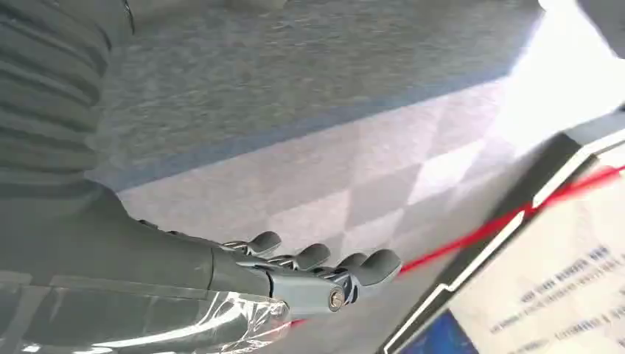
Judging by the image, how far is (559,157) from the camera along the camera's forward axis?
2894 mm

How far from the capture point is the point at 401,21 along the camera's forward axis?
3.771ft

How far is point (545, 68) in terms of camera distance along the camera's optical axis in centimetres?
185.7

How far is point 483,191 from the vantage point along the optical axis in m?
3.068

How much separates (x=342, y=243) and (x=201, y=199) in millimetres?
1357

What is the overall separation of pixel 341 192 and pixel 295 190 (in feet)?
1.145

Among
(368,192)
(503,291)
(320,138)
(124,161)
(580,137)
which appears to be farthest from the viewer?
(503,291)

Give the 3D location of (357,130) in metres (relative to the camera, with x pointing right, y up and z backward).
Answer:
(0.211, 0.232, -1.511)

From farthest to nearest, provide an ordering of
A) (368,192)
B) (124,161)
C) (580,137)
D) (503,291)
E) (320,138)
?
(503,291) > (580,137) > (368,192) > (320,138) > (124,161)

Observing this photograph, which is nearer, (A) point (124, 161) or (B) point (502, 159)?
(A) point (124, 161)

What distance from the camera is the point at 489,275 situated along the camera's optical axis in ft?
12.709

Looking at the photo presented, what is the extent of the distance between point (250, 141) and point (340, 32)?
20.52 inches

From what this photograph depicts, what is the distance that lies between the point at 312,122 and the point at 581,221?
9.773 feet

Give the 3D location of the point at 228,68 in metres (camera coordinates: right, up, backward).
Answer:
(-0.265, 0.346, -0.990)

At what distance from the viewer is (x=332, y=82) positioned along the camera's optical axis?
1.224 metres

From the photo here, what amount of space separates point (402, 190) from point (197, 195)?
144.6 centimetres

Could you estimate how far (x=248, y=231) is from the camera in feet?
5.614

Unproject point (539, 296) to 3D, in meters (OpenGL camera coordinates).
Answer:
(2.393, -1.238, -3.340)

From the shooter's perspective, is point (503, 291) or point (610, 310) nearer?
point (610, 310)

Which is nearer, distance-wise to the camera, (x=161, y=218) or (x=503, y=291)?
(x=161, y=218)

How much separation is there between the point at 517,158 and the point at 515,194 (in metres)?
0.805

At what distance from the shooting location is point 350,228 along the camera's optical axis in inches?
91.02

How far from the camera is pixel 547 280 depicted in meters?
3.236
